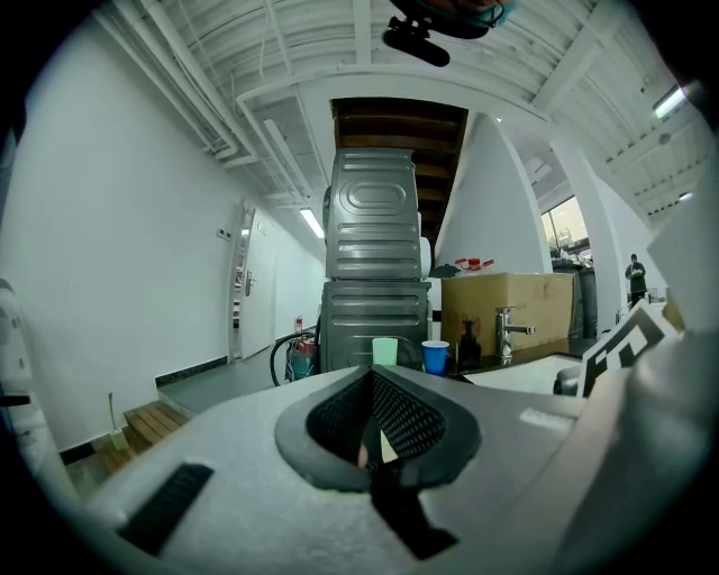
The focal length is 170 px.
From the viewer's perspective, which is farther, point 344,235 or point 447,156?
point 447,156

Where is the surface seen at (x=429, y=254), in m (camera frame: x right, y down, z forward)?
(0.336, -0.157, 0.850)

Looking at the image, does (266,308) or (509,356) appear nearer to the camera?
(509,356)

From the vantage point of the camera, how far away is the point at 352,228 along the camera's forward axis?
809 millimetres

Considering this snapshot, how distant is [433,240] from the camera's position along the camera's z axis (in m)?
2.216

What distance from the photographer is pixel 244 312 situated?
5.716 feet

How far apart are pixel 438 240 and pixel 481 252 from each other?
3.561ft

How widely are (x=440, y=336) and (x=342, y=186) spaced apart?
1084 millimetres

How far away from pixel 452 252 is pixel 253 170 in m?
2.810

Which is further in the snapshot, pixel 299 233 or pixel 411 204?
pixel 299 233

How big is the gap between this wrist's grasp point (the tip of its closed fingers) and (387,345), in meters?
0.321

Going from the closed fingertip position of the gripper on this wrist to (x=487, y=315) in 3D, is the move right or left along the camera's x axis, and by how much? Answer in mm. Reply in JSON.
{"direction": "right", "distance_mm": 490}

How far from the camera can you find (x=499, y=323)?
48.0 centimetres

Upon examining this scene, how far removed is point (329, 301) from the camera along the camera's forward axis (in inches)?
30.35

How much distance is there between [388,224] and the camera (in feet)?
2.658

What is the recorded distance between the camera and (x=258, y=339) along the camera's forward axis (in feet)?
6.526

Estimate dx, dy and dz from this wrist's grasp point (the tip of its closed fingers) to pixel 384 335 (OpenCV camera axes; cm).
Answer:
(8.0, 17.8, 63.9)

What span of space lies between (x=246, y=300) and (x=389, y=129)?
238.1 centimetres

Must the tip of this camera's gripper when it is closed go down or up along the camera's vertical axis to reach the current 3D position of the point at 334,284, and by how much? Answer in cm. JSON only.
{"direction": "up", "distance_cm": 5.2}

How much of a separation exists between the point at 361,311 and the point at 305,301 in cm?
333.3

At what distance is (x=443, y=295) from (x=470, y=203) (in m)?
1.181

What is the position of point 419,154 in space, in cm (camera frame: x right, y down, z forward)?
(53.9, -129.6, 141.1)

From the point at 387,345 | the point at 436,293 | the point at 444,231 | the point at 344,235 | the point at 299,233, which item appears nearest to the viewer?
the point at 387,345

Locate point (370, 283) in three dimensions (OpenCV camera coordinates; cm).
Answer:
(2.2, -0.3, 77.7)

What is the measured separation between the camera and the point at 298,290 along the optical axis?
3.422m

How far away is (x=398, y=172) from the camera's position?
847 millimetres

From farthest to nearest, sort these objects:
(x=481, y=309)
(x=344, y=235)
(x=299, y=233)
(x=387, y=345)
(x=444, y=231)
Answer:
(x=299, y=233) → (x=444, y=231) → (x=344, y=235) → (x=481, y=309) → (x=387, y=345)
